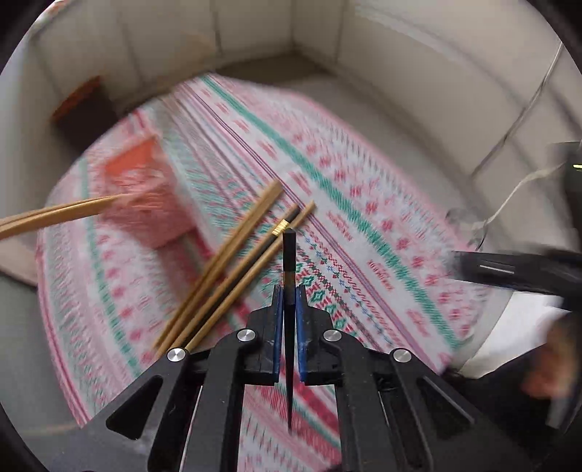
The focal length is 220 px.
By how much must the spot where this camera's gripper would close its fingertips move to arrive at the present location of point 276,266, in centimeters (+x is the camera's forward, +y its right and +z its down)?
(8.2, -1.4, -0.7)

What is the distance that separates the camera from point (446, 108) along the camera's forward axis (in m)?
0.467

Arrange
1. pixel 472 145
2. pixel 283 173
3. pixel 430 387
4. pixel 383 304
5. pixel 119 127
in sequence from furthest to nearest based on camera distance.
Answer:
pixel 472 145
pixel 119 127
pixel 283 173
pixel 383 304
pixel 430 387

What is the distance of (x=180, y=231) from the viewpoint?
8.87 inches

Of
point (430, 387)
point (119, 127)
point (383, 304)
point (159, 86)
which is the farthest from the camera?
point (159, 86)

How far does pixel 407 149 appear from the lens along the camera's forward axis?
0.644m

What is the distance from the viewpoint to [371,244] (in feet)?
0.738

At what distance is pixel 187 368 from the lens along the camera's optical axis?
0.061 m

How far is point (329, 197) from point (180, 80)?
3.593 feet

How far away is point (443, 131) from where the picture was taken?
52.6 centimetres

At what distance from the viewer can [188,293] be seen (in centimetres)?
19.7

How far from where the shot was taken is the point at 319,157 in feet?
0.885

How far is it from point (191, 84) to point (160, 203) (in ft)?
1.048

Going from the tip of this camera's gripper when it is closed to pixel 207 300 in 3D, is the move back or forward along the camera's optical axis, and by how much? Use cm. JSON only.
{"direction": "forward", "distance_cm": 6.6}

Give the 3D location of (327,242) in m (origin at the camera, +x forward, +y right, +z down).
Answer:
(0.224, 0.037, 0.005)

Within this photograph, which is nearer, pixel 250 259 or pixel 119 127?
pixel 250 259

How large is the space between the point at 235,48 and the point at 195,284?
118.8cm

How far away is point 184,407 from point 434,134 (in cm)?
82.8

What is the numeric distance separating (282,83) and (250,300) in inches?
36.01

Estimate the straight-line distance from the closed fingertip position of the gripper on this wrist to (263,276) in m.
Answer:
0.083

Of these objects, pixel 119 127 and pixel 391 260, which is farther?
pixel 119 127

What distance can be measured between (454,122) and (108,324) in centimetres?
87.5

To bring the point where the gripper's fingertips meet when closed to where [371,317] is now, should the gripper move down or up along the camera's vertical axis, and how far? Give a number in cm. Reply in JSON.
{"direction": "down", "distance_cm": 4.1}

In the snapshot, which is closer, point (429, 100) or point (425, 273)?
point (425, 273)

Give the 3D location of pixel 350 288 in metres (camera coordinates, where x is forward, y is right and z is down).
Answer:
(0.206, 0.057, 0.049)

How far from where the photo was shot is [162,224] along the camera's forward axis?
0.747 ft

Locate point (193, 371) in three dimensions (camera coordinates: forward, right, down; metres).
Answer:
(0.063, -0.034, 0.047)
